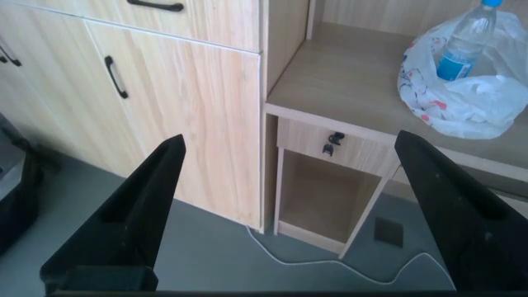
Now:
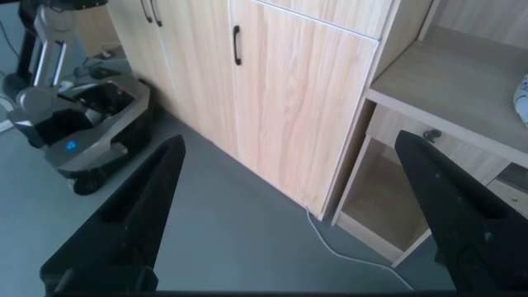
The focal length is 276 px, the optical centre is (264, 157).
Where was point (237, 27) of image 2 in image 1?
[108, 58]
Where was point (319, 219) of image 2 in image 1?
[261, 232]
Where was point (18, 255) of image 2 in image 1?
out of view
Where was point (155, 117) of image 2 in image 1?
[57, 168]
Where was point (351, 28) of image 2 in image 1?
[228, 45]
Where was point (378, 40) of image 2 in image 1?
[258, 53]
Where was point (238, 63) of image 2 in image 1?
[125, 96]
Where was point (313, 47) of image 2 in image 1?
[197, 69]
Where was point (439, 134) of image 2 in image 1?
[342, 136]
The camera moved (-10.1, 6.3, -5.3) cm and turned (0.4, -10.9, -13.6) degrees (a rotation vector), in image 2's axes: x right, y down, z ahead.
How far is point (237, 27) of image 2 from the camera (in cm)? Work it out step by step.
Match in image 1: (108, 58)
Lens distortion: small
Without the rotation = (108, 58) rotated by (-0.4, 10.9, 13.6) degrees = (196, 42)
Disparity in x = 196 − 237 = -41 px
Pixels from centre = 196 − 264 = -68 px
Depth = (focal length × move right − pixels from centre × move ahead) / disparity = (276 × (-10.1) − (-68) × (-5.3)) / (-41) = (-2787.6 − 360.4) / (-41) = -3148 / (-41) = 76.8 cm
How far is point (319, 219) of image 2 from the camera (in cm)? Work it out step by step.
Match in image 1: (261, 232)
Lens distortion: small
Without the rotation = (261, 232) rotated by (-0.4, 10.9, 13.6) degrees = (295, 238)
Disparity in x = 295 − 319 = -24 px
Pixels from centre = 295 − 264 = 31 px
Depth = (focal length × move right − pixels from centre × move ahead) / disparity = (276 × (-10.1) − 31 × (-5.3)) / (-24) = (-2787.6 − (-164.3)) / (-24) = -2623.3 / (-24) = 109.3 cm
